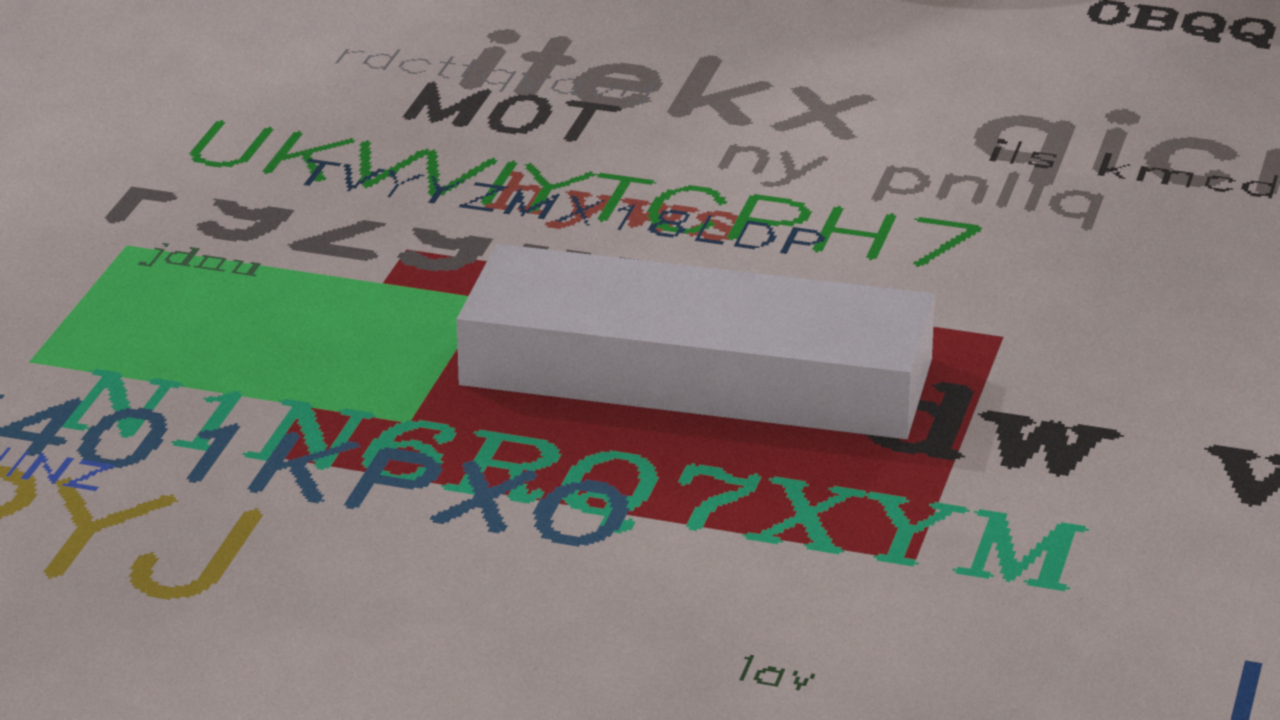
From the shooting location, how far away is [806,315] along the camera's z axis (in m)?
0.664

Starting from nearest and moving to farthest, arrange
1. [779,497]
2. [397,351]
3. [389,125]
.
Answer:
1. [779,497]
2. [397,351]
3. [389,125]

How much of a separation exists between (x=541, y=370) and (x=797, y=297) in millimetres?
51

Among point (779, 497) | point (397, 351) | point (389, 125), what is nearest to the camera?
point (779, 497)

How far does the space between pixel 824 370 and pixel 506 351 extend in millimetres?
61

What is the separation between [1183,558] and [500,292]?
0.466ft

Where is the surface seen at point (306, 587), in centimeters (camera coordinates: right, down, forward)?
(-5.9, 4.0, 61.5)

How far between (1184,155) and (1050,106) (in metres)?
0.035

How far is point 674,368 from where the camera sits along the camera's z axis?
65.8 cm

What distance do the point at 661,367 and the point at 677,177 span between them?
0.092 m

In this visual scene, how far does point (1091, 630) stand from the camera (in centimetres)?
60.3

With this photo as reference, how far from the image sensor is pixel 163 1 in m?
0.815

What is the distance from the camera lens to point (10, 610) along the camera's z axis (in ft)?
1.999

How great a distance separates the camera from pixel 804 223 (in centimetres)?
72.5

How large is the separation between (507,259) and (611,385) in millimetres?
37

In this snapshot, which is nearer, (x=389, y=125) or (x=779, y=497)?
(x=779, y=497)

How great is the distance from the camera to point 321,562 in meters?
0.621

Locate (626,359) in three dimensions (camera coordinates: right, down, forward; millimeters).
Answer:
(-3, 0, 660)

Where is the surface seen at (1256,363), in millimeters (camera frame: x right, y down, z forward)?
(119, 1, 677)

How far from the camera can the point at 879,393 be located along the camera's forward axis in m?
0.651

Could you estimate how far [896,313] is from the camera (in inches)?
26.18

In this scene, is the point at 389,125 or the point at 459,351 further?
the point at 389,125

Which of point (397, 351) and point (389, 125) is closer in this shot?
point (397, 351)
